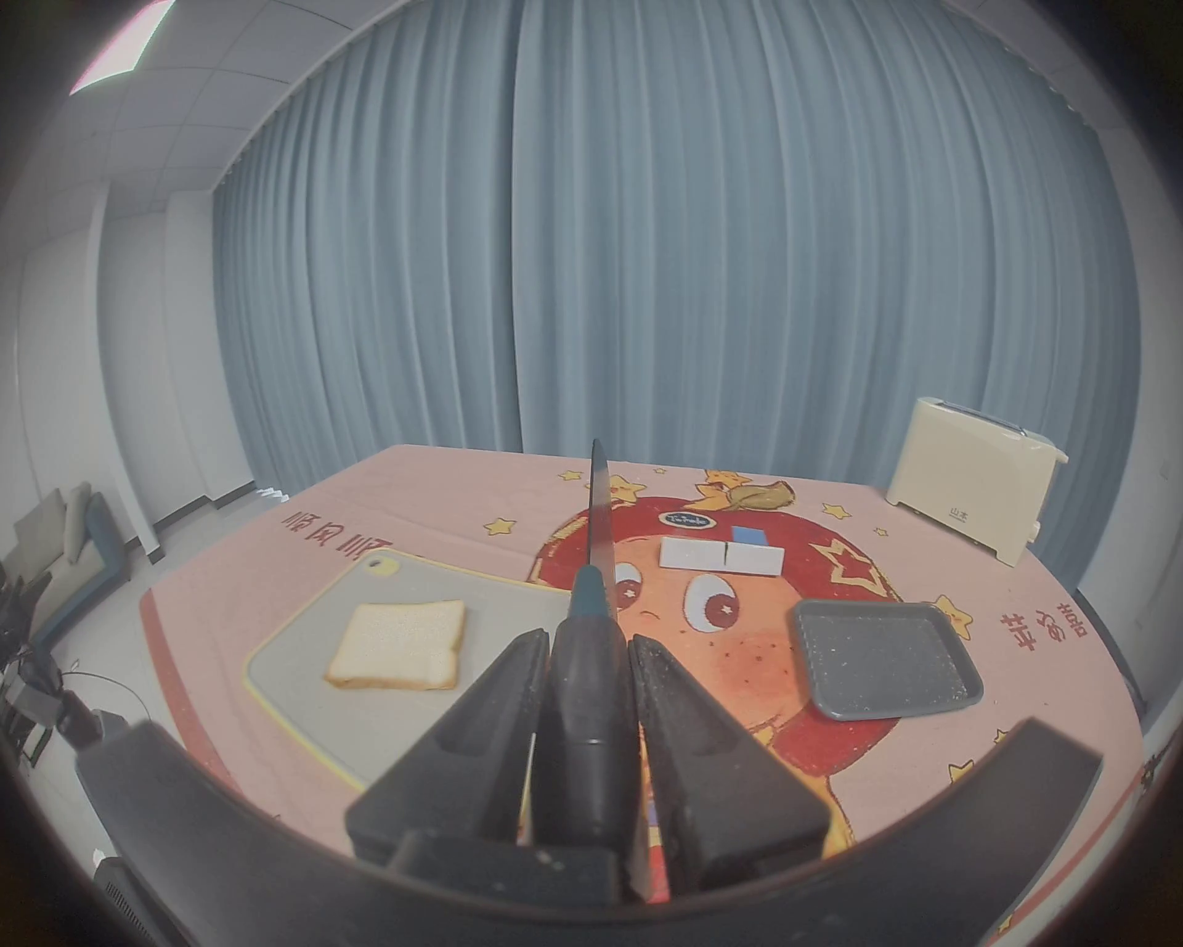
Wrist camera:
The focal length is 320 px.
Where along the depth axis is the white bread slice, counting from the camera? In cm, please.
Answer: About 19.5 centimeters.
